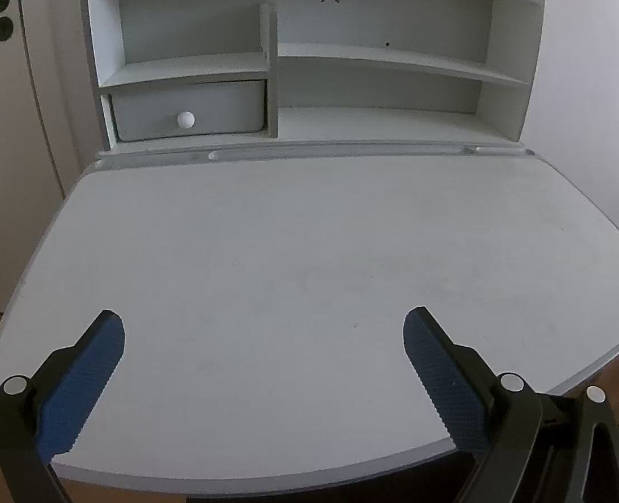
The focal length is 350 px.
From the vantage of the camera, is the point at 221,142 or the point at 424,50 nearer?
the point at 221,142

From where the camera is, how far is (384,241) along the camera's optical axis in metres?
0.331

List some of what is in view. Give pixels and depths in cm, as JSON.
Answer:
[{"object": "white desk", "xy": [259, 243], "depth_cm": 31.5}, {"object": "small drawer", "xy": [188, 118], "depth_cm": 44.2}]

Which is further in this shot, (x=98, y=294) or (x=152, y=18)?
(x=152, y=18)

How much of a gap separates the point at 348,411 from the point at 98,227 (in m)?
0.295

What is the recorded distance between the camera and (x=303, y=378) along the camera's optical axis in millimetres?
220

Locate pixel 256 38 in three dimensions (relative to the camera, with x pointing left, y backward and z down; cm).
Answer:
(8.1, -50.2, -36.0)

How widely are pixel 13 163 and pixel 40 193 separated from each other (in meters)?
0.104

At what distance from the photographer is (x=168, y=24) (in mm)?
449

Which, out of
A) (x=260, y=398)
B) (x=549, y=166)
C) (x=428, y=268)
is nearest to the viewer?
(x=260, y=398)

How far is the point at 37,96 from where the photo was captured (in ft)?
1.577

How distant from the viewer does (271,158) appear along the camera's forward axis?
1.452 feet

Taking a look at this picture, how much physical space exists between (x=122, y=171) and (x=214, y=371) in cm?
31.7

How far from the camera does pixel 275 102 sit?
0.454m

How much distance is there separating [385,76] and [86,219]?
568 mm

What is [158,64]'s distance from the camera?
18.08 inches

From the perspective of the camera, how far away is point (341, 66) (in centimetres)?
56.9

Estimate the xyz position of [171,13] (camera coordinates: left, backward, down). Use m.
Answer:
(0.218, -0.439, -0.391)
